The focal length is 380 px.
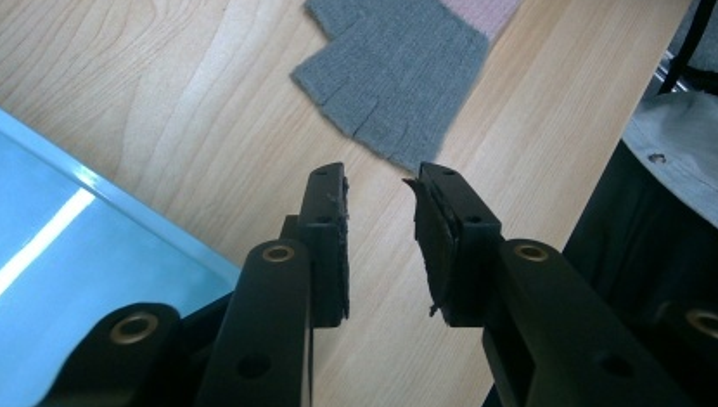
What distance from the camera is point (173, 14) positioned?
20.4cm

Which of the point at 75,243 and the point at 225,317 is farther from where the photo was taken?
the point at 75,243

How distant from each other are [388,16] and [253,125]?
10.7 cm

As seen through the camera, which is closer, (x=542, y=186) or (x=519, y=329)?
(x=519, y=329)

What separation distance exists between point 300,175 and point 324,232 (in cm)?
13.1

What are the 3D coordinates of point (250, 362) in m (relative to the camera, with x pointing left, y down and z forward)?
(0.015, 0.023, 0.053)

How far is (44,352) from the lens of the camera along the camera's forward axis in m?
0.172

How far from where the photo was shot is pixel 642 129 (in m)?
0.273

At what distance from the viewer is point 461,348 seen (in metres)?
0.218

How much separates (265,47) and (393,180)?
0.106m

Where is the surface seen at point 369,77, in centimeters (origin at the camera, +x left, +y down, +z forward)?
(-0.6, -7.5, 22.2)

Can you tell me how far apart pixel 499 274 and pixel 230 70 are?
18.7cm

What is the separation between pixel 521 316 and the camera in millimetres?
65

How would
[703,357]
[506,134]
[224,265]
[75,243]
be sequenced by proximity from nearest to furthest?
[703,357] < [224,265] < [75,243] < [506,134]

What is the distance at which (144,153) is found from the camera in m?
0.192

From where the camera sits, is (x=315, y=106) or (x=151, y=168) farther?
(x=315, y=106)

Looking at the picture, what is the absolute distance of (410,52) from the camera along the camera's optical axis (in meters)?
0.229

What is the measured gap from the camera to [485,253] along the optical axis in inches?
3.17

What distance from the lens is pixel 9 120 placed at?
0.353 feet

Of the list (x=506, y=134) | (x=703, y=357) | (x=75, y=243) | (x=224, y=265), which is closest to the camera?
(x=703, y=357)

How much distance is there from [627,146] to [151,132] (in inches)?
12.17

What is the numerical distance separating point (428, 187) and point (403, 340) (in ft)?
0.447

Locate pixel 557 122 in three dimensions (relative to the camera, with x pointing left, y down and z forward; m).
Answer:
(-0.134, -0.055, 0.252)
